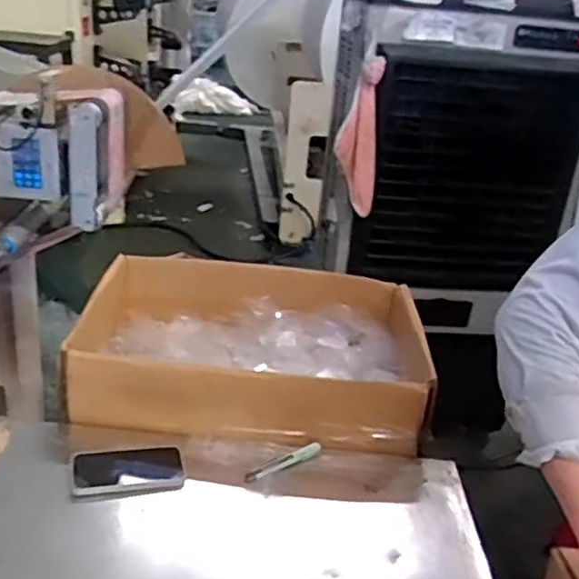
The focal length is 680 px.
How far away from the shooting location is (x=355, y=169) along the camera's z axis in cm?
192.1

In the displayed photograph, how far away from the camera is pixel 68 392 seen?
101.1 centimetres

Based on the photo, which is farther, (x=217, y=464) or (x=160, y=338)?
(x=160, y=338)

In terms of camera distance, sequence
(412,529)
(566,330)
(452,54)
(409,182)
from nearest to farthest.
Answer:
(566,330), (412,529), (452,54), (409,182)

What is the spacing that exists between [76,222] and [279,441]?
0.63 metres

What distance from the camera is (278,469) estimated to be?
38.43 inches

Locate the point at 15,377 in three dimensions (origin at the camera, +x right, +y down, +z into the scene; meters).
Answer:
(-0.745, 0.240, 1.848)

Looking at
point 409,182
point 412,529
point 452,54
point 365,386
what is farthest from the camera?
point 409,182

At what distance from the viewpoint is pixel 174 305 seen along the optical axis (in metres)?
1.35

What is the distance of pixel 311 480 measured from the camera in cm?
98.7

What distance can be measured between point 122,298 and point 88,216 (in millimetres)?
187

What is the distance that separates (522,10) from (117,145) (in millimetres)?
1175

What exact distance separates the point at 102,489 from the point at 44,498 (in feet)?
0.24

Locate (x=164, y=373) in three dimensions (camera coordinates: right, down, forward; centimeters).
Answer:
(-18.8, 12.5, 102.1)

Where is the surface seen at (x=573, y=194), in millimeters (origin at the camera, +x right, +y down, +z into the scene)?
(866, -289, 2093)

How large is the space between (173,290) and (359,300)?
0.37 metres

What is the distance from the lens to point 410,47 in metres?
1.82

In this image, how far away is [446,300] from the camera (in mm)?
2186

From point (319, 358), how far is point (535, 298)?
58.1cm

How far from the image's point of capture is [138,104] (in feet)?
5.16

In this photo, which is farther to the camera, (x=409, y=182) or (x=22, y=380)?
(x=409, y=182)

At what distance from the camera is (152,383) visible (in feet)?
3.35

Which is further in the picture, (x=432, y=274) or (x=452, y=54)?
(x=432, y=274)
